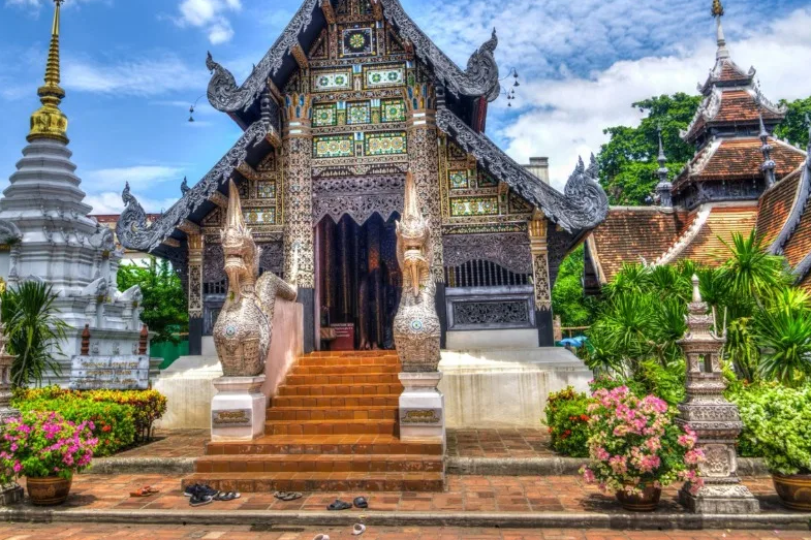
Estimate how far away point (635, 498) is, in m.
5.75
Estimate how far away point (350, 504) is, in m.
6.17
